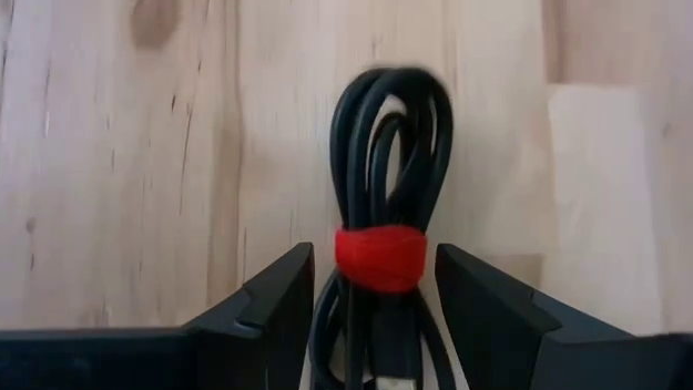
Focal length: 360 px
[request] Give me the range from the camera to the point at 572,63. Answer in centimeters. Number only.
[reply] 14.9
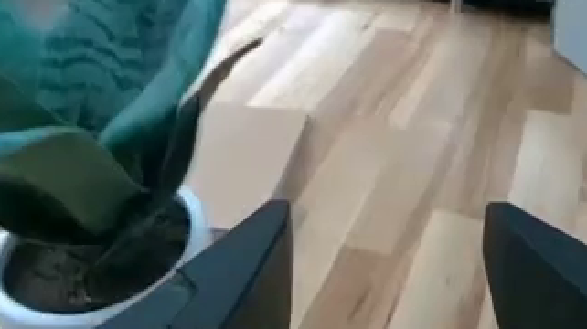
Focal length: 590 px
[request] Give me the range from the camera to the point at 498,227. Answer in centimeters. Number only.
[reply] 9.7
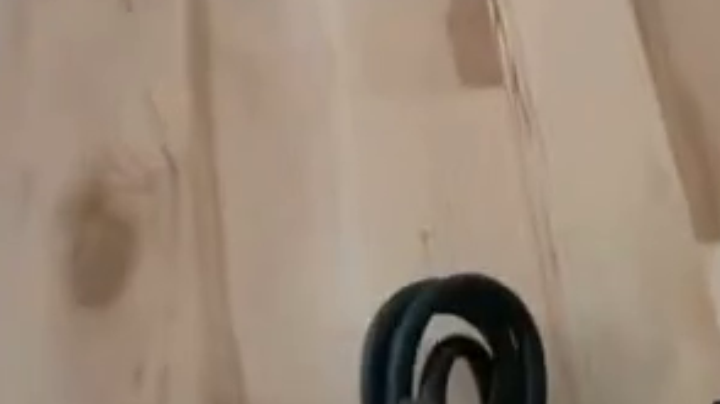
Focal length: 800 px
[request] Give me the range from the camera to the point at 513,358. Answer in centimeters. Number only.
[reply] 16.5
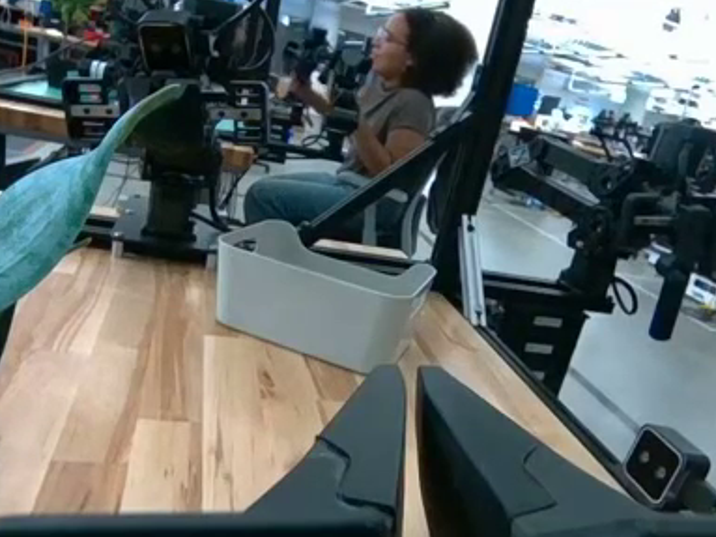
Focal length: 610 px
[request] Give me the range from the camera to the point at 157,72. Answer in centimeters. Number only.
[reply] 56.1
